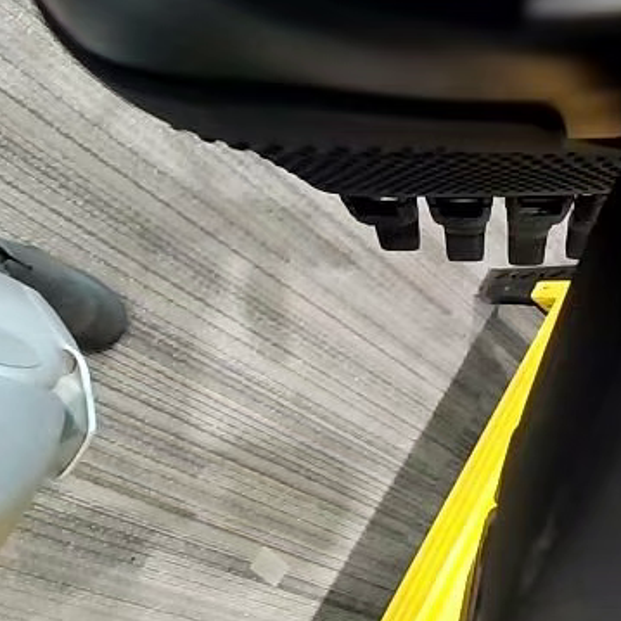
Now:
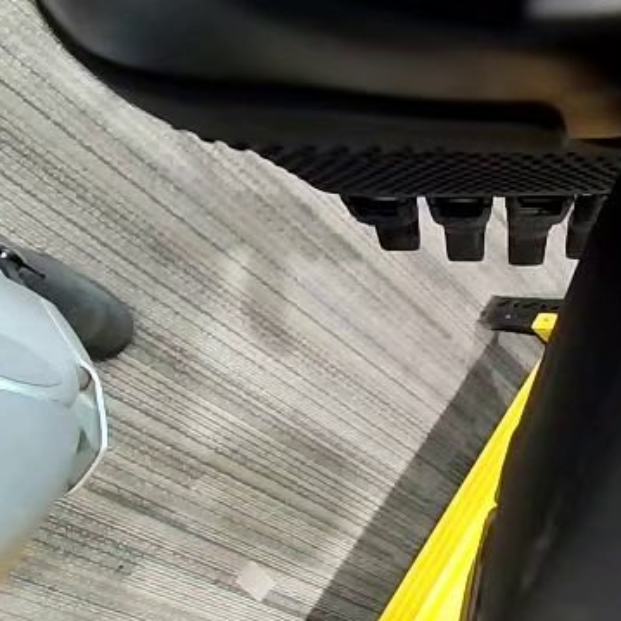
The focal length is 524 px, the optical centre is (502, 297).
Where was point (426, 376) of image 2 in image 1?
[427, 354]
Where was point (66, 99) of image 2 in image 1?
[40, 86]
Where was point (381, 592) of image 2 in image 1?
[396, 571]
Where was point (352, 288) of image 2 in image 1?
[346, 267]
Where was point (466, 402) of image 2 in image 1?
[469, 378]
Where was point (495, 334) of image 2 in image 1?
[495, 308]
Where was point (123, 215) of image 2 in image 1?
[108, 202]
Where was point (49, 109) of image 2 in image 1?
[24, 98]
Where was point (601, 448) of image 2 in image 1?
on the gripper
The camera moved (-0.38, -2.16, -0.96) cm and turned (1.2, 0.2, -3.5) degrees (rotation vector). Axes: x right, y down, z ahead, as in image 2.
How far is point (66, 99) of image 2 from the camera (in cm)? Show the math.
Same point in image 1: (40, 86)
Lens distortion: small
Corrected for the turn = (40, 86) rotated by (-1.2, -0.2, 3.5) degrees = (54, 70)
Disparity in y = 70 - 99 = -29 px
Pixels from centre = 70 - 297 = -227 px
Depth = (focal length · move down - pixels from centre · move ahead) / disparity = (524 · (-2.16) - (-227) · (-0.96)) / (-29) = (-1131.84 - 217.92) / (-29) = -1349.76 / (-29) = 46.5 cm
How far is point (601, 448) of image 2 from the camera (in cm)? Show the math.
Same point in image 1: it moves with the camera, so can't triangulate
Depth ≈ 7.8 cm
